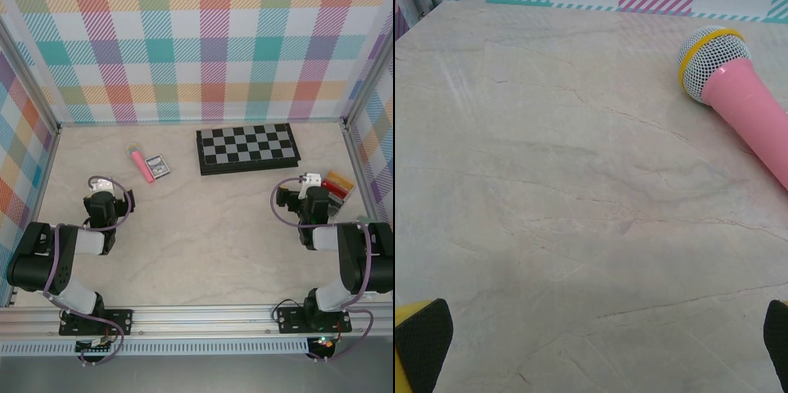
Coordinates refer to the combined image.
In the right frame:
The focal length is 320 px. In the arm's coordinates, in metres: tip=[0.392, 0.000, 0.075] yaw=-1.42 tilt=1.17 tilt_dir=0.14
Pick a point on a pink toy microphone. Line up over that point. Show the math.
Pink toy microphone: at (773, 139)
Where the gripper would land: (604, 368)
Offset right in the image ~ 0.102 m
Offset up in the image ~ 0.117 m
Image right, in the arm's axes = (cos(yaw), sin(yaw)) = (cos(-1.42), sin(-1.42)) = (0.150, -0.989)
Image up, in the arm's axes = (-sin(yaw), cos(yaw)) = (0.989, 0.150)
Move = offset right * image right + offset up * image up = 0.102 * (0.150, -0.989) + 0.117 * (0.989, 0.150) = (0.131, -0.083) m
Goal = tip + move = (0.392, 0.000) + (0.131, -0.083) = (0.523, -0.083) m
Length of the move = sqrt(0.131**2 + (-0.083)**2) = 0.155 m
Lined up before moving (within 0.02 m)? 0.155 >= 0.02, so no
